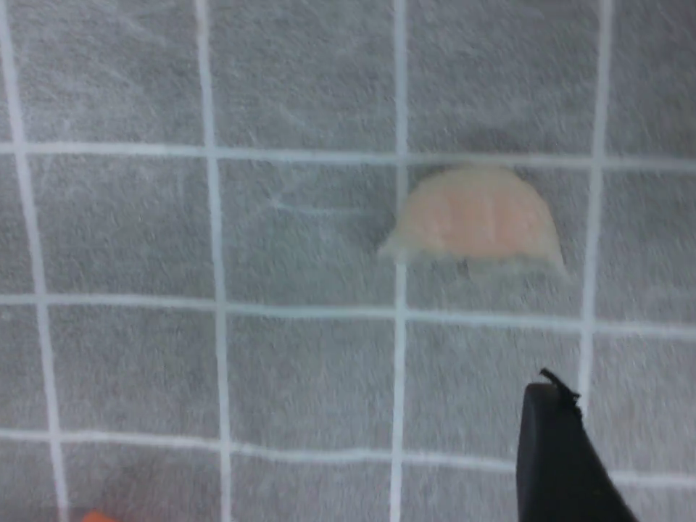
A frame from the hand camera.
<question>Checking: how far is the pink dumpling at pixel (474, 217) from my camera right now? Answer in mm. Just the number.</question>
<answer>160</answer>
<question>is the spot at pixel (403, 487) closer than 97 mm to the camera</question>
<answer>no</answer>
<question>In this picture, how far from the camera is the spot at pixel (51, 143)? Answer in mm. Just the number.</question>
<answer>168</answer>
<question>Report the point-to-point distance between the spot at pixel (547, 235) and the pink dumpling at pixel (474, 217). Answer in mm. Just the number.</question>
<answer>19</answer>
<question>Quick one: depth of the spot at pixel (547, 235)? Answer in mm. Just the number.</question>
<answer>159</answer>
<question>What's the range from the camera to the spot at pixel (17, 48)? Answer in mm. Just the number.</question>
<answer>165</answer>
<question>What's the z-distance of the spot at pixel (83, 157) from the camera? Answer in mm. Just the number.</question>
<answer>168</answer>
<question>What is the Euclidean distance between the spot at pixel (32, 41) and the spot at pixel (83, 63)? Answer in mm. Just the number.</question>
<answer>13</answer>
